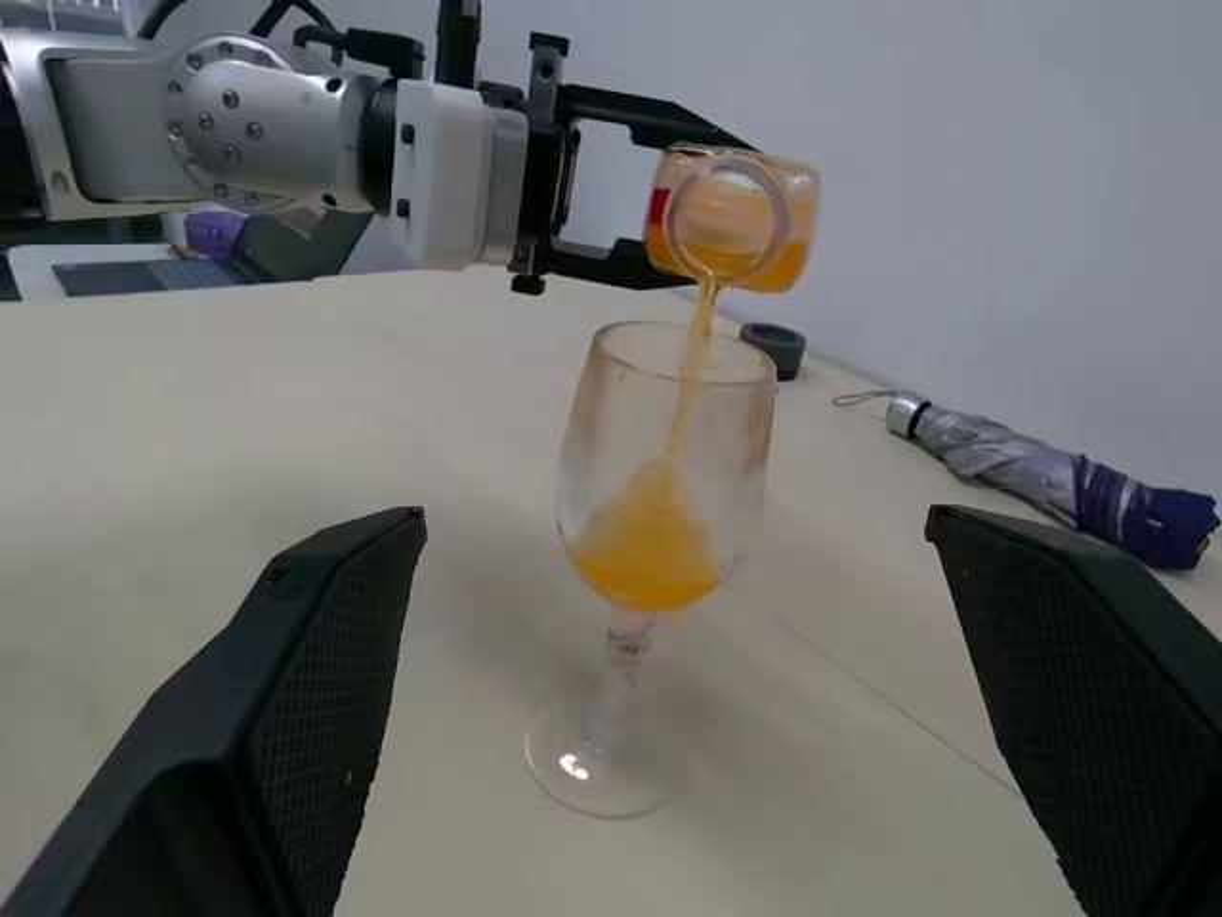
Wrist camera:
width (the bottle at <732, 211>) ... 55 millimeters
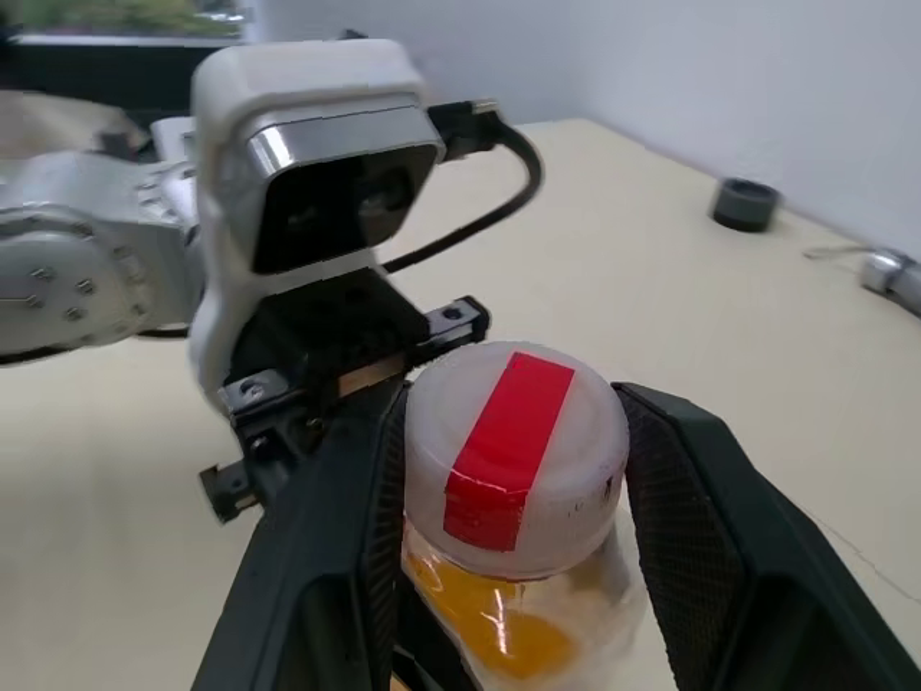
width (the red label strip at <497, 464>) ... 11 millimeters
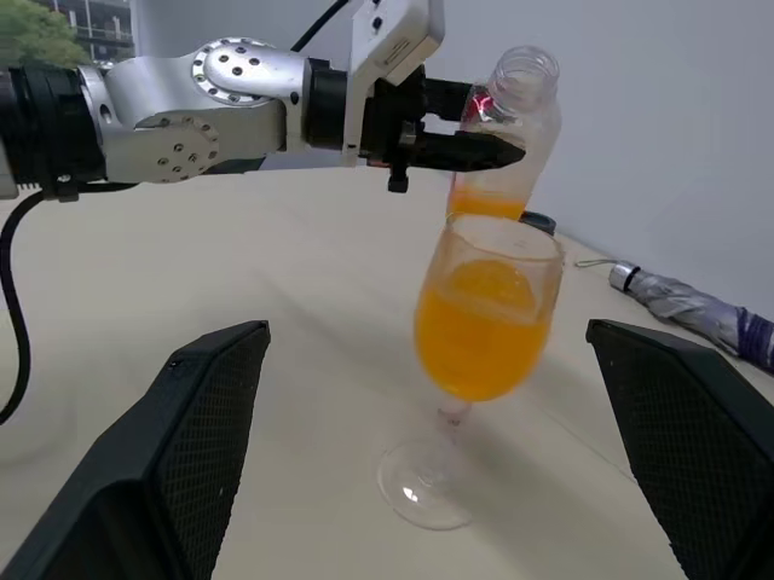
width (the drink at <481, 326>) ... 66 millimeters
